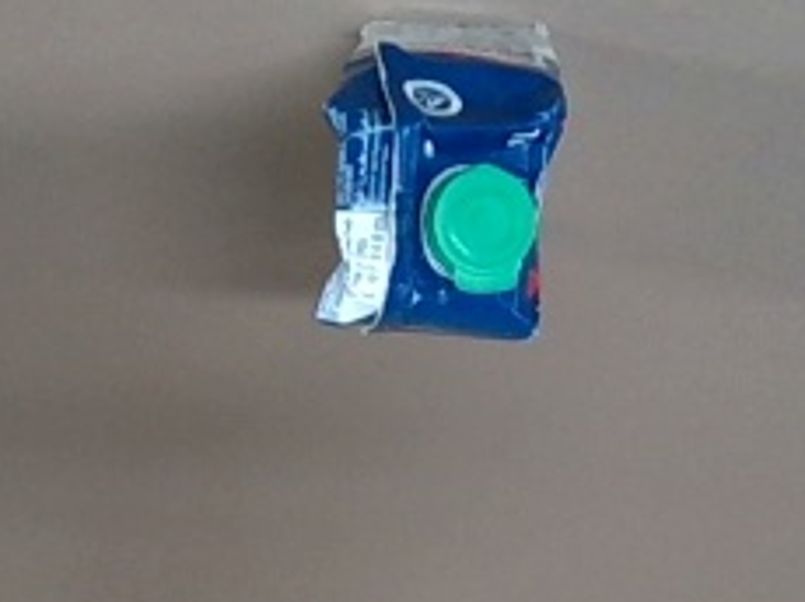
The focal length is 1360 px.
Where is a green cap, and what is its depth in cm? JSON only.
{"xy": [484, 215], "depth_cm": 37.8}
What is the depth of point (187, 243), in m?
0.59
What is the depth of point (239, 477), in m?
0.64
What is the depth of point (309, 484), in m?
0.64
